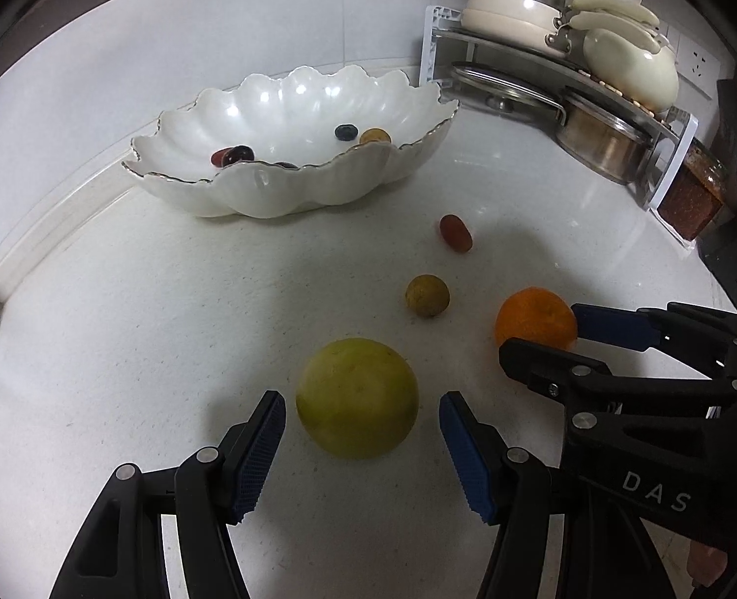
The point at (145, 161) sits 18.3 centimeters from the camera.
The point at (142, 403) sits 12.7 centimeters from the camera.
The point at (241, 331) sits 15.6 centimeters from the camera.
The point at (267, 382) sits 14.0 centimeters from the camera.
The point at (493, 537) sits 9.6 centimeters from the camera.
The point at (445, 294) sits 15.6 centimeters from the camera.
